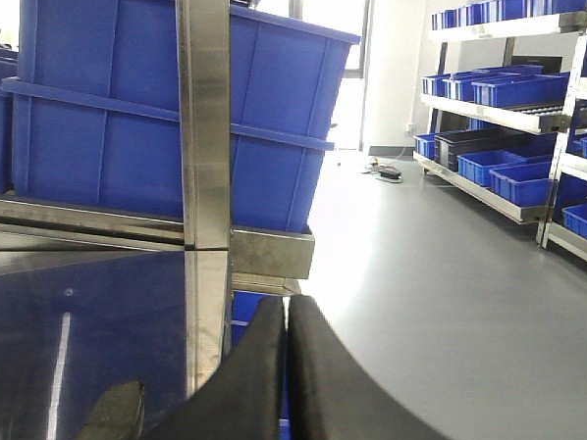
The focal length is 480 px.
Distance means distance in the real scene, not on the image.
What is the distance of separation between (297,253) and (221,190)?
17.3 centimetres

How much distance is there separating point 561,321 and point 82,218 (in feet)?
8.976

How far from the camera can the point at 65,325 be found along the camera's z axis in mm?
457

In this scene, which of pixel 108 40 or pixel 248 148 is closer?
pixel 108 40

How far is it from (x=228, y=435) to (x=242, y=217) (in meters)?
0.692

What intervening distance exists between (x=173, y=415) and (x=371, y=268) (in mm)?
3166

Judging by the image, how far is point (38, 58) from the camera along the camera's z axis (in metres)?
0.633

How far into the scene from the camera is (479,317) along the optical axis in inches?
106.57

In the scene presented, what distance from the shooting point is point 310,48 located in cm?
69.4

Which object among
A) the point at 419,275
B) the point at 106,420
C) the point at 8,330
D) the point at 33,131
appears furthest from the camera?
the point at 419,275

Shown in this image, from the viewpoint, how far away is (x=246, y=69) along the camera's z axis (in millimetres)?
679

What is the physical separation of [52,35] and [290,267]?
456 millimetres

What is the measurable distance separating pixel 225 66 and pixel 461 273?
2903 mm

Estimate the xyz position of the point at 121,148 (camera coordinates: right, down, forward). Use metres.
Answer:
(-0.243, -0.101, 0.681)

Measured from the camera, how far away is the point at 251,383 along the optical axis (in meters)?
0.078

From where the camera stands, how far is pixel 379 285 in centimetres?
297.9

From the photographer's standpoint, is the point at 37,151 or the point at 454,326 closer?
the point at 37,151

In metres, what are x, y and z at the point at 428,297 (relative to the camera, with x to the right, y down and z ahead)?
(0.792, 0.456, 2.880)

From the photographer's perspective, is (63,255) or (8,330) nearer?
(8,330)

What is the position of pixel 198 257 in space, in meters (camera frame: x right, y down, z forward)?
(-0.120, 0.047, 0.612)

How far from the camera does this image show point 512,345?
8.123ft

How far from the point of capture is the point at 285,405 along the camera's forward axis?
94 millimetres

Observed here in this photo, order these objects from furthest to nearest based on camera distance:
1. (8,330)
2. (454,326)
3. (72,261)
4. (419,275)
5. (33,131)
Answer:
1. (419,275)
2. (454,326)
3. (33,131)
4. (72,261)
5. (8,330)
